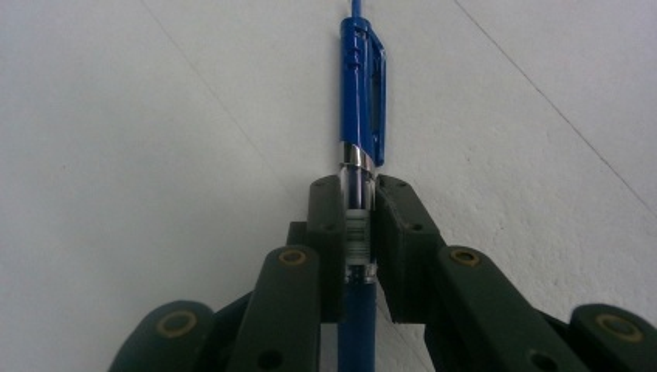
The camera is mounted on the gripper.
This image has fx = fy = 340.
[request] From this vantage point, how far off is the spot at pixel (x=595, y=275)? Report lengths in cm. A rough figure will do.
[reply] Maybe 11 cm.
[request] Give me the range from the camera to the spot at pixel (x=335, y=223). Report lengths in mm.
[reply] It's 75 mm away.
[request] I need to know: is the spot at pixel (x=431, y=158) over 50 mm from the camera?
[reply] Yes
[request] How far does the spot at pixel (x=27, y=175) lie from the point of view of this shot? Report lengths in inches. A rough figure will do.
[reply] 5 in, roughly.
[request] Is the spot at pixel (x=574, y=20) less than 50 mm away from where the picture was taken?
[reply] No
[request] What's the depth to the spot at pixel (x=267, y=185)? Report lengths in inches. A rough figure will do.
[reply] 5 in from the camera.
